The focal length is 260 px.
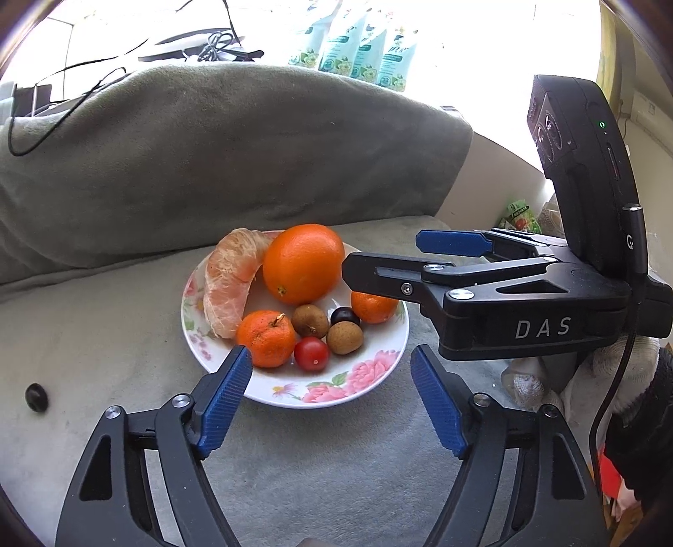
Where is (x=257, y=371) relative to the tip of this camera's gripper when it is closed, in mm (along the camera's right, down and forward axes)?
(-49, 26, 30)

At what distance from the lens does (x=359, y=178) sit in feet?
1.029

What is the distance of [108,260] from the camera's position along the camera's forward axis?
201mm

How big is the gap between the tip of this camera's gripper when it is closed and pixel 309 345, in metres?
0.047

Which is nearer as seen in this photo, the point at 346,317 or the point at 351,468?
the point at 351,468

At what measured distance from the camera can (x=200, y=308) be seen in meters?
0.176

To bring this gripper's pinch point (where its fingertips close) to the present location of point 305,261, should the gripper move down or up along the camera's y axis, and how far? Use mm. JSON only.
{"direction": "up", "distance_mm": 48}

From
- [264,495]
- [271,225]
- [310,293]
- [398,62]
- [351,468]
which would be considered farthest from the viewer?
[398,62]

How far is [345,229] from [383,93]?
0.186 metres

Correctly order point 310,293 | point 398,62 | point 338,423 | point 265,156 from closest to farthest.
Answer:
1. point 338,423
2. point 310,293
3. point 265,156
4. point 398,62

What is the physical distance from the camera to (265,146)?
22.3cm

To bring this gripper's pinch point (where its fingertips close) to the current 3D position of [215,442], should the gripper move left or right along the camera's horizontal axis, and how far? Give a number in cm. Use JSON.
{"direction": "left", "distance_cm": 3.8}

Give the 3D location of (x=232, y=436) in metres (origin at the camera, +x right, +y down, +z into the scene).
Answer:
(-0.064, 0.100, 0.136)

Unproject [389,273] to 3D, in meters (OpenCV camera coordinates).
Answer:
(0.024, -0.003, 0.104)

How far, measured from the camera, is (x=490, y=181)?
48.1 cm

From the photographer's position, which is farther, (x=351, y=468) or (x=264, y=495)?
(x=351, y=468)

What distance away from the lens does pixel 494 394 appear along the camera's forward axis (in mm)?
186

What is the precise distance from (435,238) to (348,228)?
0.576ft

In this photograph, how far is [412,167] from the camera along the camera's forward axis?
0.338 metres

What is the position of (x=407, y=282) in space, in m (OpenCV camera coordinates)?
(0.029, 0.001, 0.096)

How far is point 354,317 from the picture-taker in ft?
0.674

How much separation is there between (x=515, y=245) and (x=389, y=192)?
0.841 ft

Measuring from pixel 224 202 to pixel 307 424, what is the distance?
0.725 feet

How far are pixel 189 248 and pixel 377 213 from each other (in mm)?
267

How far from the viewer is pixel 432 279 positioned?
0.086m

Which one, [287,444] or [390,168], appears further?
[390,168]

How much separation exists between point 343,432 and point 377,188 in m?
0.303
